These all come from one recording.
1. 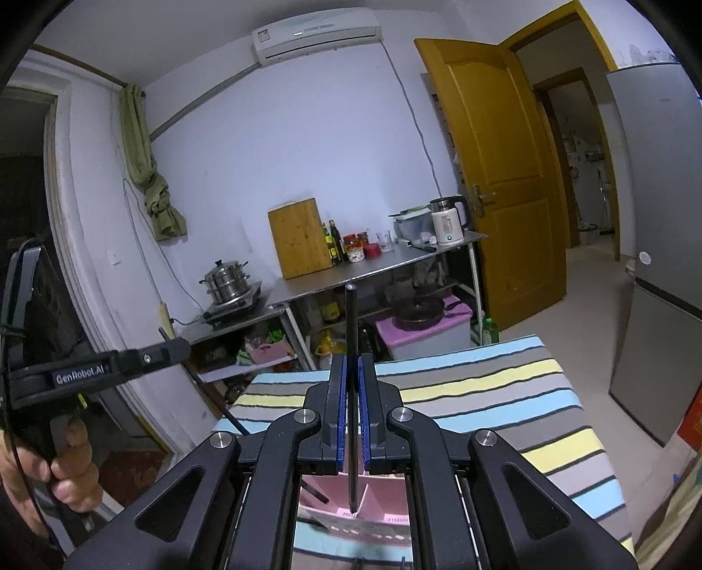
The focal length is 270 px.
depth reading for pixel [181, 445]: 1.11 m
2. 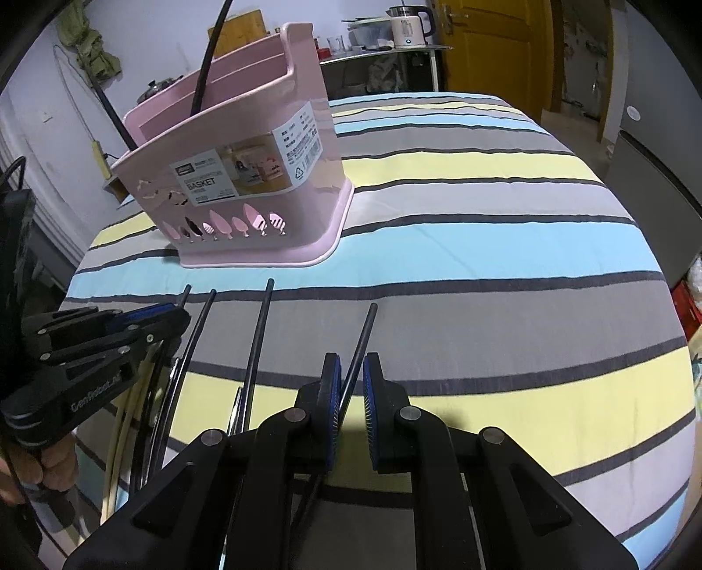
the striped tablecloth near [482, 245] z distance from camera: 0.14 m
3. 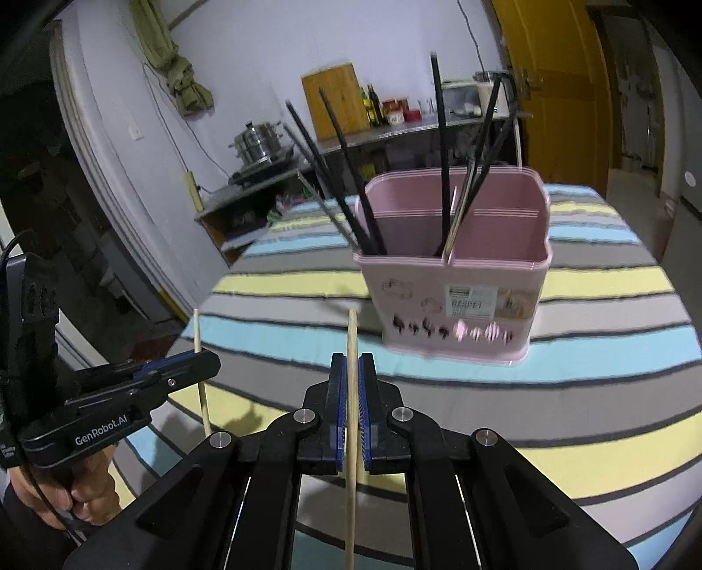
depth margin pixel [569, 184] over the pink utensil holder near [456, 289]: 1.02 m
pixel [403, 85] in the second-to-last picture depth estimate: 1.22 m
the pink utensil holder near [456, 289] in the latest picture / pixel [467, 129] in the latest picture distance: 1.54 m
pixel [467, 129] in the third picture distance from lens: 1.24 m
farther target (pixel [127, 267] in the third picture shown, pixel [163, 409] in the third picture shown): pixel [127, 267] in the third picture shown
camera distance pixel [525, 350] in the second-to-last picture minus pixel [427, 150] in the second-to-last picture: -0.11 m
